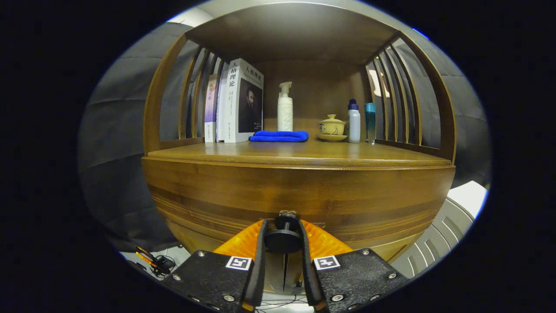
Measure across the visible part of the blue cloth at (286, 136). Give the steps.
Physical span ≈ 13.4 cm
Edge pixels: (253, 135), (308, 137)
Span in pixels = √((308 - 253)² + (137 - 135)²) = 55 px
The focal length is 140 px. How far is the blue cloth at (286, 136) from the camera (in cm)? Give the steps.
Distance = focal length × physical span / span in pixels = 140 × 13.4 / 55 = 34.1 cm
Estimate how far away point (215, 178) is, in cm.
14.4
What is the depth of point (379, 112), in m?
0.364
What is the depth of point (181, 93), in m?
0.243
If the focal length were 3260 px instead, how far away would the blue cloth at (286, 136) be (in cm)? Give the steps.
Distance = focal length × physical span / span in pixels = 3260 × 13.4 / 55 = 794.3 cm
